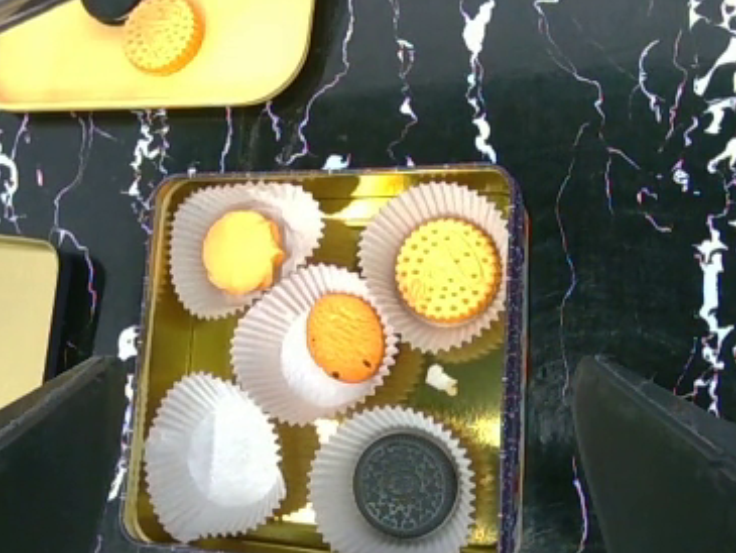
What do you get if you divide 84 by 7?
84 divided by 7 is 12.

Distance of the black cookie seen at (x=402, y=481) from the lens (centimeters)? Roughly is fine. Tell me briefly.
It's about 35 centimeters away.

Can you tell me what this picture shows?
An open square gold tin sits on a black marbled surface, holding white paper cups, most of them with cookies inside.

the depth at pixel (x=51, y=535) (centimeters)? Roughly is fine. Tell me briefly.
That's 11 centimeters.

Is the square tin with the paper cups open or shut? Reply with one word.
Open

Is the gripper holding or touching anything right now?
No, there is nothing between its jaws and it isn't visibly touching anything.

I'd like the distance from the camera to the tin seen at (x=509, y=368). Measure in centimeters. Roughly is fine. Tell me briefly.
Its depth is about 31 centimeters.

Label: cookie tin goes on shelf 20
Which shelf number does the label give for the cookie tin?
Shelf 20

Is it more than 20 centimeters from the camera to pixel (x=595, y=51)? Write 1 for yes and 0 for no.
1

